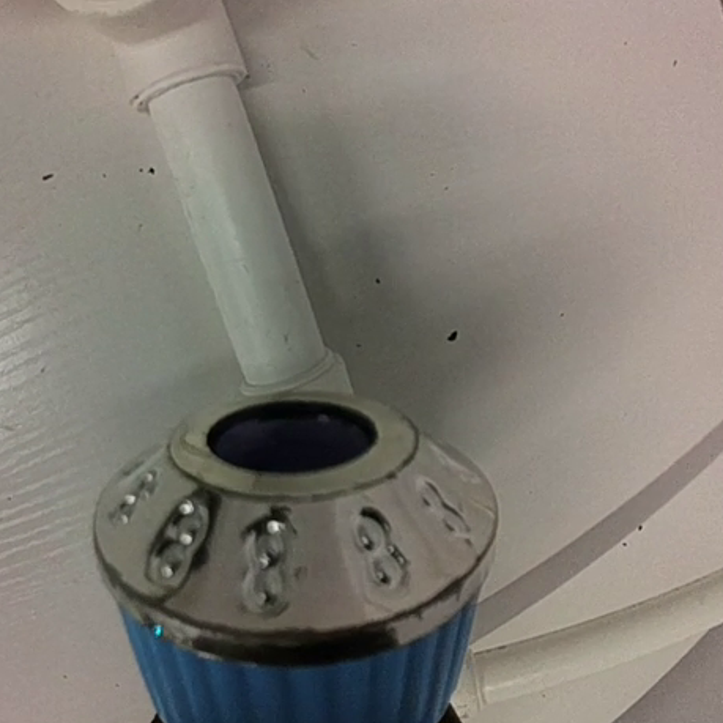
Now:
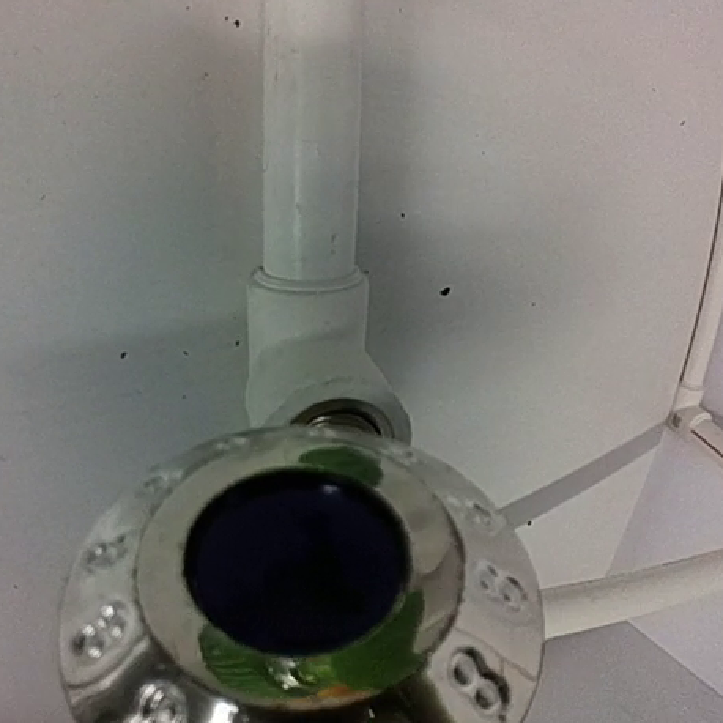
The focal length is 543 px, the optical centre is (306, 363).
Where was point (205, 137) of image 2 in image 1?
[160, 279]
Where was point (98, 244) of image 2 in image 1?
[100, 396]
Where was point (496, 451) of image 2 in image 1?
[573, 469]
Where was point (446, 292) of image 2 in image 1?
[454, 336]
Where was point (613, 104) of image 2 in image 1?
[584, 78]
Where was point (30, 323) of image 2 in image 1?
[66, 471]
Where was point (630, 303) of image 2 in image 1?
[683, 272]
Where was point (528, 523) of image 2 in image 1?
[639, 528]
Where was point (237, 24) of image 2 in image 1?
[151, 171]
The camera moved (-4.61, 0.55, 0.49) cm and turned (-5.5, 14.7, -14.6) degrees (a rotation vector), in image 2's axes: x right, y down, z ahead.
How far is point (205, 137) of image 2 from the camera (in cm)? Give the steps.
In image 1: (160, 279)
Lens distortion: too large to triangulate
Estimated depth: about 13.7 cm
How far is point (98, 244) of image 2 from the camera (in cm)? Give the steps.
In image 1: (100, 396)
Lens distortion: too large to triangulate
Estimated depth: about 13.4 cm
